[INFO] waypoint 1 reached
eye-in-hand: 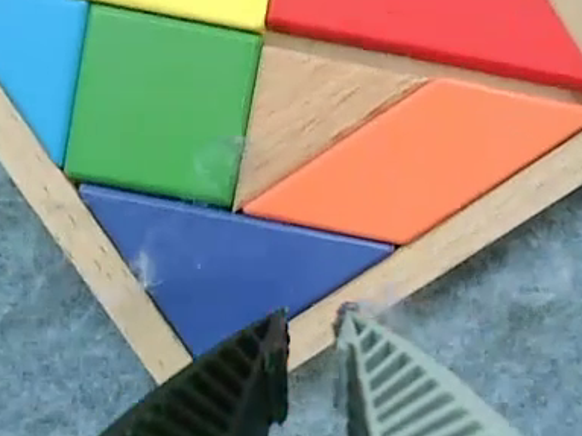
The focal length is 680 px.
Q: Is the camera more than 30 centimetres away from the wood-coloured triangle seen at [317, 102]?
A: No
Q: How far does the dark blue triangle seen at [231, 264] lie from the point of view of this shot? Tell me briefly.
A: About 14.4 centimetres from the camera.
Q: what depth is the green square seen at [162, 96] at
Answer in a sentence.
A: It's about 14.1 centimetres away.
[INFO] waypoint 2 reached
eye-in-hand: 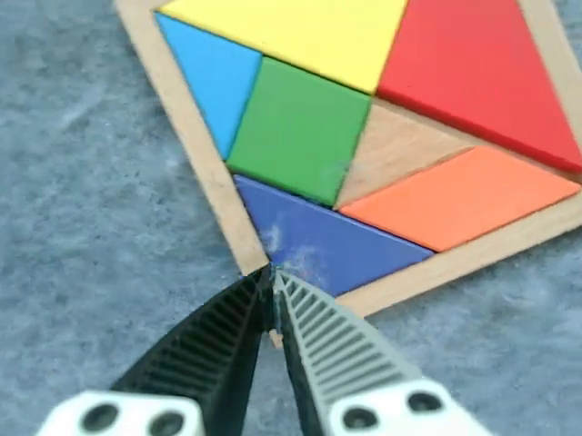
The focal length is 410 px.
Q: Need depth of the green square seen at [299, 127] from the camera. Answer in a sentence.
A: I'd say 12.7 centimetres.
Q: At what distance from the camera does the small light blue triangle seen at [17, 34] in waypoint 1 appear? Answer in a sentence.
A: That's 14.1 centimetres.
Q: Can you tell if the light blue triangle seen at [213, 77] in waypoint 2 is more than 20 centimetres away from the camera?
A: No
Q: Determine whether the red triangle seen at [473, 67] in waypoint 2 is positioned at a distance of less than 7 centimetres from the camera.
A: No
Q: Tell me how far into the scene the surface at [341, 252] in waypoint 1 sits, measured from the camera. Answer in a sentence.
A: I'd estimate 14.3 centimetres.
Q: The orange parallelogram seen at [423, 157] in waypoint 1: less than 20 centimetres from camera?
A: Yes
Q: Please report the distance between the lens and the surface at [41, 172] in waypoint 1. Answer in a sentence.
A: The depth is 14.4 centimetres.
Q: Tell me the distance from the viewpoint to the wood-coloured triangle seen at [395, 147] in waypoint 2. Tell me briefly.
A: About 12.8 centimetres.
